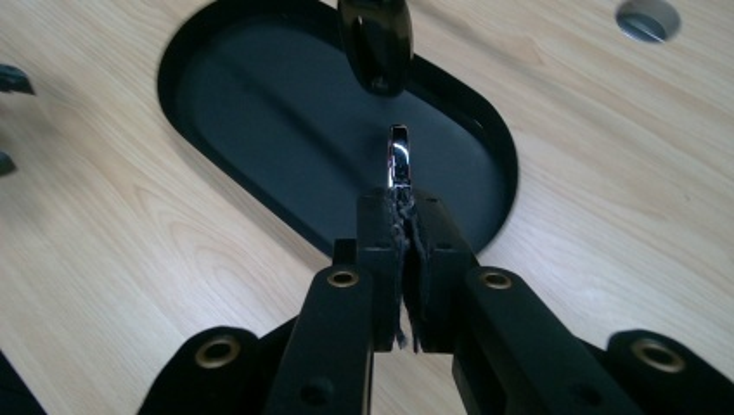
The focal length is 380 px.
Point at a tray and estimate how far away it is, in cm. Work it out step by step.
Position in the image: (260, 111)
Endpoints: (177, 33), (497, 232)
Apparent span = sqrt((497 - 177)**2 + (232 - 33)**2) = 377 px
Actual span ~ 29.7 cm
Depth = focal length * actual span / apparent span = 380 * 29.7 / 377 = 29.9 cm
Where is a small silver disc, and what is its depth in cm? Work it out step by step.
Position in the image: (648, 18)
Endpoints: (617, 21), (681, 21)
Apparent span = 681 - 617 = 64 px
Actual span ~ 5.0 cm
Depth = focal length * actual span / apparent span = 380 * 5.0 / 64 = 29.7 cm
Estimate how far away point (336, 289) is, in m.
0.070
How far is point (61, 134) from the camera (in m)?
0.318
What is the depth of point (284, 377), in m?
0.051
